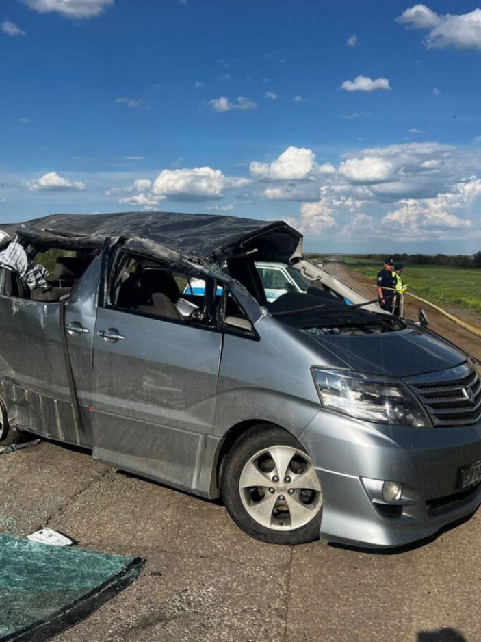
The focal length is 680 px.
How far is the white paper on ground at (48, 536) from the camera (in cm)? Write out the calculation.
Endpoints: (31, 533), (74, 544)
Physical span ≈ 27.7 cm
Span in the image = √((74 - 31)² + (544 - 533)²) = 44 px
Depth = focal length × physical span / span in the image = 680 × 27.7 / 44 = 428.1 cm
